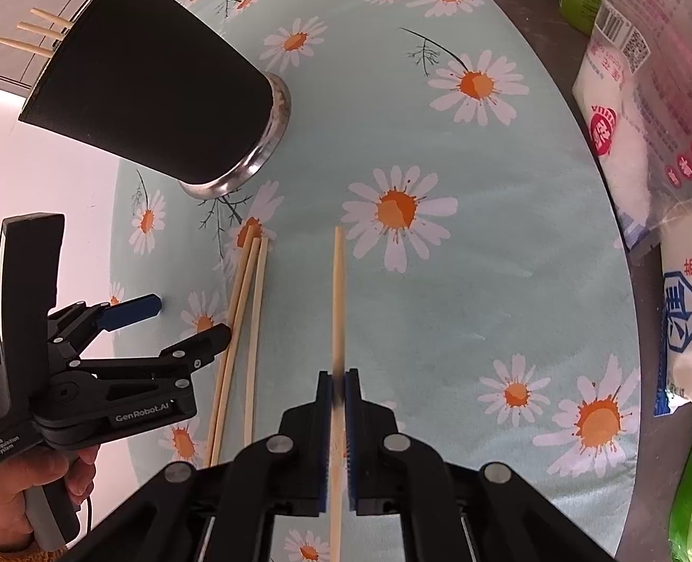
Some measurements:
What depth would a depth sensor at the camera report for the spot at pixel (x=371, y=90) in m? No need to be exact. Answer in a sentence.
The scene depth at the spot at pixel (x=371, y=90) is 0.19 meters.

Report the point-to-point distance between the spot at pixel (x=426, y=367) and the spot at pixel (x=205, y=456). Measure in m. No need to be exact. Answer in a sentence.
The real-world distance between the spot at pixel (x=426, y=367) and the spot at pixel (x=205, y=456) is approximately 0.18 meters.

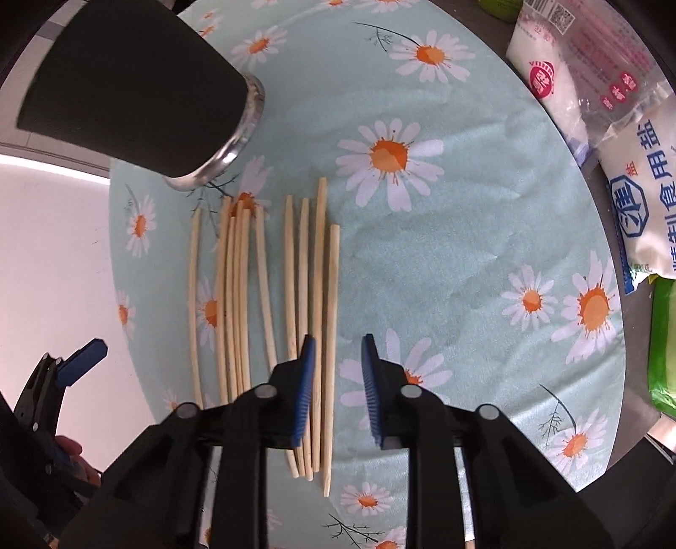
What depth would a depth sensor at the camera report for the spot at pixel (x=122, y=323) in m? No need to be exact. Answer in a sentence.
The scene depth at the spot at pixel (x=122, y=323) is 0.24 meters.

Report the point-to-point distance between the spot at pixel (x=122, y=323) and the spot at pixel (x=253, y=101). Measure in m. No need to be exact. Answer in a sentence.
The real-world distance between the spot at pixel (x=122, y=323) and the spot at pixel (x=253, y=101) is approximately 0.29 meters.

